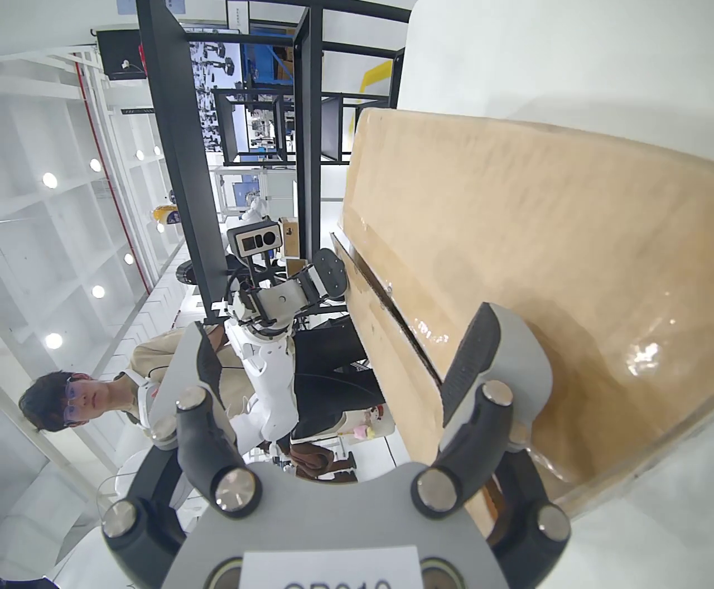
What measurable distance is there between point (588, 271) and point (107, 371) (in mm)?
5107

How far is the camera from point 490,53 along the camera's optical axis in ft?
0.986

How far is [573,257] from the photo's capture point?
0.262 ft

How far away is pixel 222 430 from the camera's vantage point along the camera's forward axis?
7.2cm

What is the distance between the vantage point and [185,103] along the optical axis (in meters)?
0.638

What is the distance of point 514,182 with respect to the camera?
9.9 centimetres

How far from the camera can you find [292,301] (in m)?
0.340

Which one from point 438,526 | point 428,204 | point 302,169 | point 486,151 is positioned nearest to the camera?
point 438,526

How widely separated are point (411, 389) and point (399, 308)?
0.184 feet

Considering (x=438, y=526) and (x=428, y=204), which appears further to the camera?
(x=428, y=204)

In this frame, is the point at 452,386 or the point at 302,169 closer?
the point at 452,386

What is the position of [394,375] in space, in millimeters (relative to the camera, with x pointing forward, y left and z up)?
(213, -31, -64)

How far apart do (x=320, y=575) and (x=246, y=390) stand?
93.4 centimetres

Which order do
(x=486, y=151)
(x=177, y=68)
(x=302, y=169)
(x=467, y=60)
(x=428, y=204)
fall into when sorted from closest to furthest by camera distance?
(x=486, y=151) → (x=428, y=204) → (x=467, y=60) → (x=177, y=68) → (x=302, y=169)

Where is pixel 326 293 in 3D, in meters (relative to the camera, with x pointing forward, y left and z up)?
(0.338, 0.036, -0.001)

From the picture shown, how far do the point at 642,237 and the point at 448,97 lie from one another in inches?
17.23

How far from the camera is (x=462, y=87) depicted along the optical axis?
1.171ft

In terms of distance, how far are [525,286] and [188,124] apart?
2.829ft

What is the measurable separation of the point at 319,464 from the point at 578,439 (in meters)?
1.382

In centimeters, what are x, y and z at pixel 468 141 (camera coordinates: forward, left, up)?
(12.0, -5.2, 7.0)

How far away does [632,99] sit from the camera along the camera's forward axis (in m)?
0.174

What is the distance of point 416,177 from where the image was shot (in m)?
0.167

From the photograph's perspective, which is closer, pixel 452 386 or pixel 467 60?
pixel 452 386
